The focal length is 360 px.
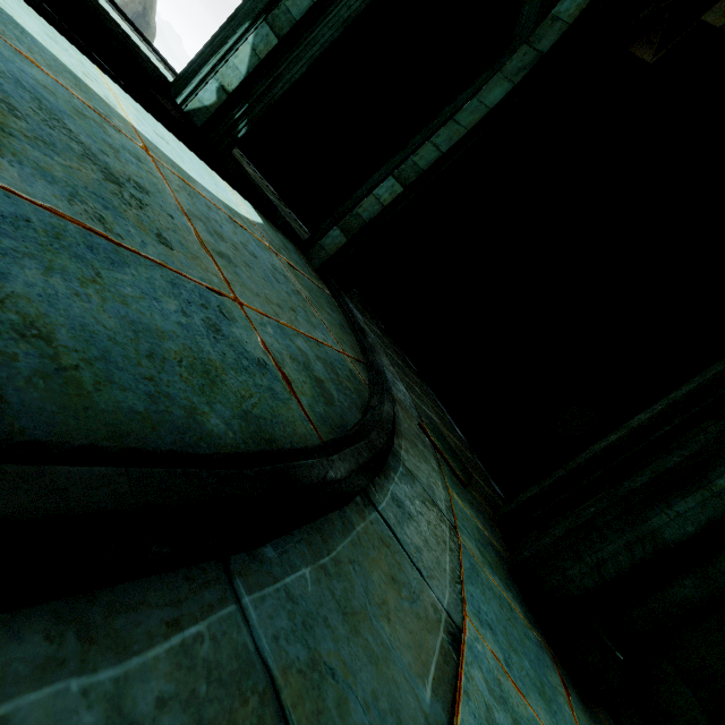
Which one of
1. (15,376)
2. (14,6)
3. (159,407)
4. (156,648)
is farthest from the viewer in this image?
(14,6)

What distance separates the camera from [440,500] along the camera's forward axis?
263 centimetres

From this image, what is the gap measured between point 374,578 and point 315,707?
1.71 ft

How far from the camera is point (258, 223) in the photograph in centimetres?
470

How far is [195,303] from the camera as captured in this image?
1.71 metres

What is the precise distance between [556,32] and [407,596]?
284 inches

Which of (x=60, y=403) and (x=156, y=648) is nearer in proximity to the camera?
(x=156, y=648)

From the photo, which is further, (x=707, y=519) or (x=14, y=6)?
(x=14, y=6)

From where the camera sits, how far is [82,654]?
52cm

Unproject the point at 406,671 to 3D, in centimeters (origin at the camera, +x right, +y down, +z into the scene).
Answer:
(13, 91, 107)

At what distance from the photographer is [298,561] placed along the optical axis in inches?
39.9

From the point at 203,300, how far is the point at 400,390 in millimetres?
3108

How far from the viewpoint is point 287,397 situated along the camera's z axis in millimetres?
1845

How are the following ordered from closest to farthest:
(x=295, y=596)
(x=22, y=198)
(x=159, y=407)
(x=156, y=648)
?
(x=156, y=648) < (x=295, y=596) < (x=159, y=407) < (x=22, y=198)

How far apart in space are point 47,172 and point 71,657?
170cm

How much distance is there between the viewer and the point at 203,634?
2.22 ft

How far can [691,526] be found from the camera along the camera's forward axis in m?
2.35

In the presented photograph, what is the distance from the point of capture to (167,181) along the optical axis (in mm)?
2648

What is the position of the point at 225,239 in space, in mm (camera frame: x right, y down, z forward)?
(-1091, -983, 2898)

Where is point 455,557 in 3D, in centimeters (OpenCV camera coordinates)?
(54, 112, 209)

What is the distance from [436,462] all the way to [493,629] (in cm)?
163

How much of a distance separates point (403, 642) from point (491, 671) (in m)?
0.66
